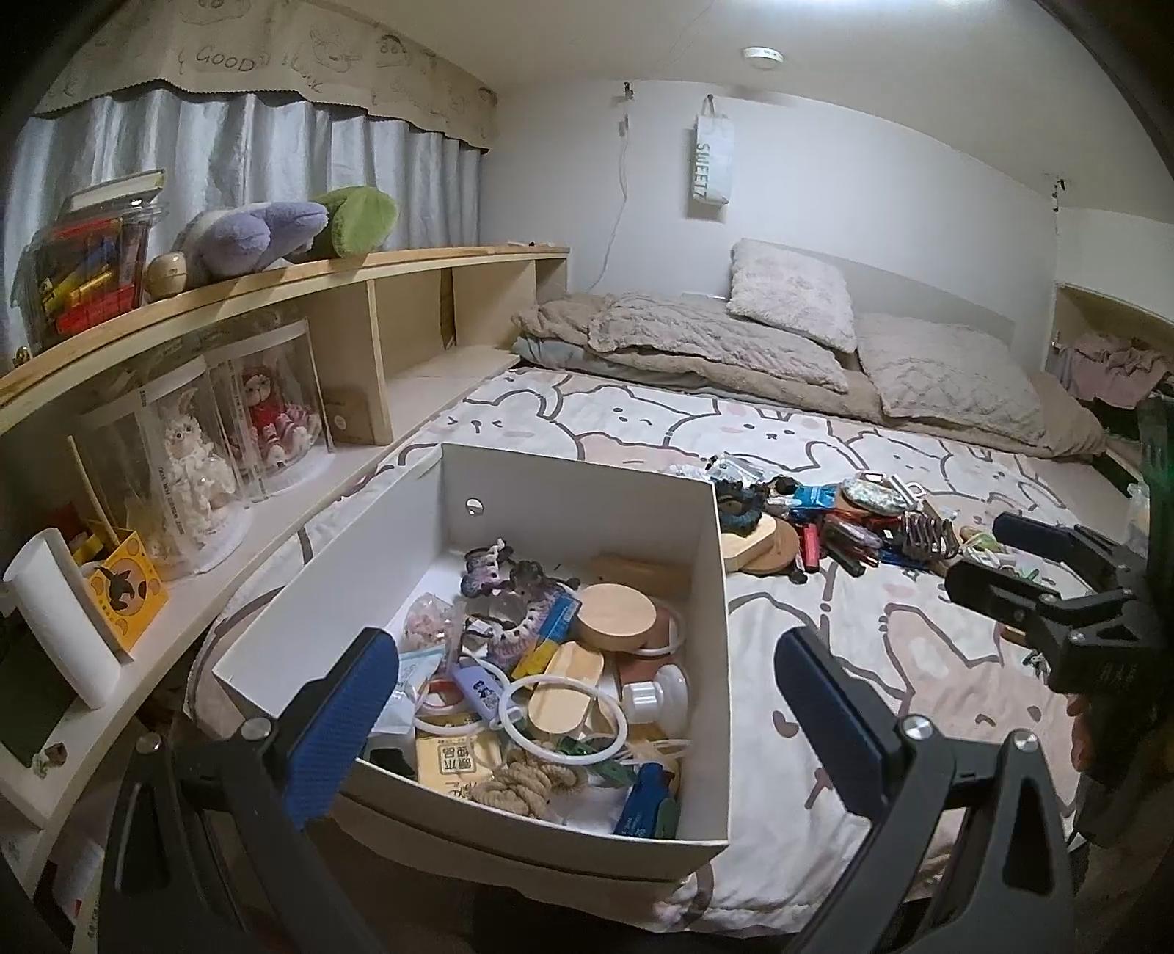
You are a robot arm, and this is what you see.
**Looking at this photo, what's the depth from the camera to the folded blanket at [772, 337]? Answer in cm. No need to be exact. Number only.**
104

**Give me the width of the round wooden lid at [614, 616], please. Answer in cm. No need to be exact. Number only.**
6

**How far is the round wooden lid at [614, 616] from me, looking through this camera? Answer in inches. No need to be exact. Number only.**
14

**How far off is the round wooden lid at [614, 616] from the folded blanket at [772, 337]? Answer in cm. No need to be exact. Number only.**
99

